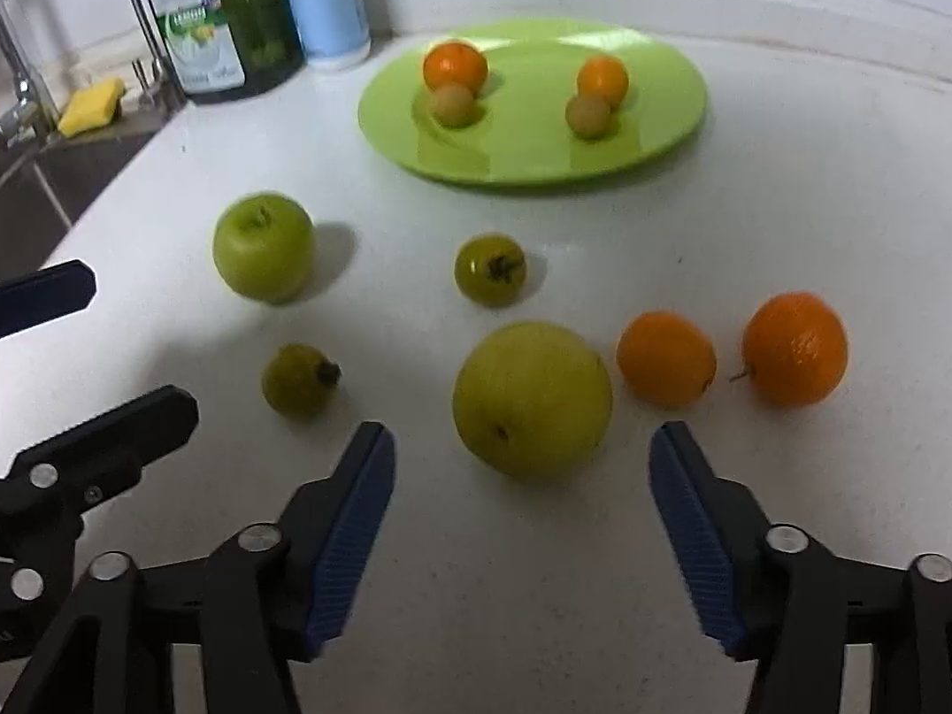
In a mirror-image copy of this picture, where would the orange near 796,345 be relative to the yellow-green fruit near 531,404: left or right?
left
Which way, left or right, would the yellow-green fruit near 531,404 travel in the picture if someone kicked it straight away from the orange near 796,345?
left
